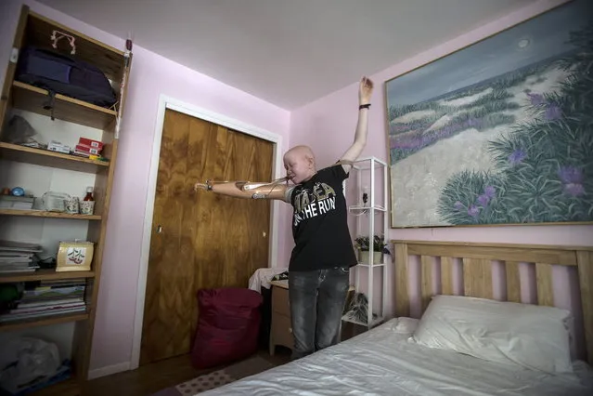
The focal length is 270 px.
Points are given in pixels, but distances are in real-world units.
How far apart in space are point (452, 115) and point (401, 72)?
627 millimetres

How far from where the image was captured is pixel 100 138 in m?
1.94

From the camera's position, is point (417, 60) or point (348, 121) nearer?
point (417, 60)

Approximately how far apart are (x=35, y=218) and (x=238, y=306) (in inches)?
57.2

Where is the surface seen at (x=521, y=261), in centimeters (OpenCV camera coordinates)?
(124, 35, 149)

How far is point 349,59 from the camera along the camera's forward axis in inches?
86.5

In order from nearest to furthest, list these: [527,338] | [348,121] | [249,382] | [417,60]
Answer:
[249,382], [527,338], [417,60], [348,121]

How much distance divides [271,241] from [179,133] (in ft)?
4.53

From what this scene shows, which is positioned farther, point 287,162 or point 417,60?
point 417,60

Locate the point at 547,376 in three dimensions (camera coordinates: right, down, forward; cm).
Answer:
(98, 70, 105)

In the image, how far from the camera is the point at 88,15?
185 centimetres

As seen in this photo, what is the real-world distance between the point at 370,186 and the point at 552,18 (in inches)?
54.7

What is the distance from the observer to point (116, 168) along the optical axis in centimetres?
198

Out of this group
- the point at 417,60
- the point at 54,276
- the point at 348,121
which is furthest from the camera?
the point at 348,121

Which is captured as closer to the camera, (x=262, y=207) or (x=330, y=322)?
(x=330, y=322)

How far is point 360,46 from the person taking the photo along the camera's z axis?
6.74ft

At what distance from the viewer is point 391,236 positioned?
2078 millimetres

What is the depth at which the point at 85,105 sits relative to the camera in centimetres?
162

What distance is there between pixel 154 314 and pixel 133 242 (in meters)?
0.61

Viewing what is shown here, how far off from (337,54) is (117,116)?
65.1 inches

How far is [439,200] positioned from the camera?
1.85 meters

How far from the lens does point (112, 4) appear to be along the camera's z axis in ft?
5.70

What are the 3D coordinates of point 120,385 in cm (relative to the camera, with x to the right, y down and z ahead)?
(-114, 121, 174)
